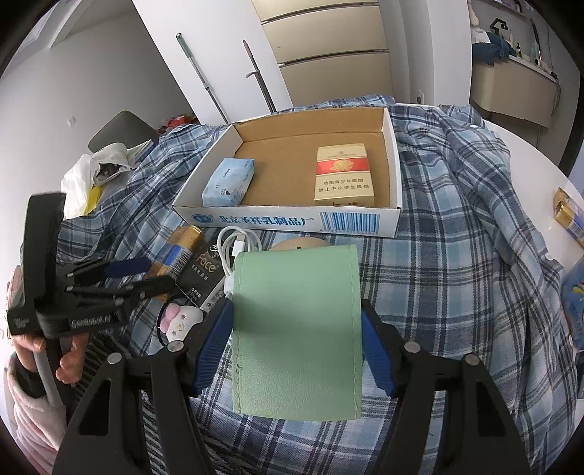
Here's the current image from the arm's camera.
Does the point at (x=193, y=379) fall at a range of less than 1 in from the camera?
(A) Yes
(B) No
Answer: (B) No
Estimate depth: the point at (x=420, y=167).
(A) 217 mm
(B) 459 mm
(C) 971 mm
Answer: (A) 217 mm
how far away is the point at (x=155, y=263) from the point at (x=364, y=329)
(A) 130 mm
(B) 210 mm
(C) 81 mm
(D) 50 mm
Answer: (B) 210 mm
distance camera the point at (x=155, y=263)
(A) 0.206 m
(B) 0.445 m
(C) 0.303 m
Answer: (A) 0.206 m
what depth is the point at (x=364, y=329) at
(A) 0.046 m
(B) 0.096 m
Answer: (B) 0.096 m
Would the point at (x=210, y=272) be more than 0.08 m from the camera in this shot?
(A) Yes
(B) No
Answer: (A) Yes
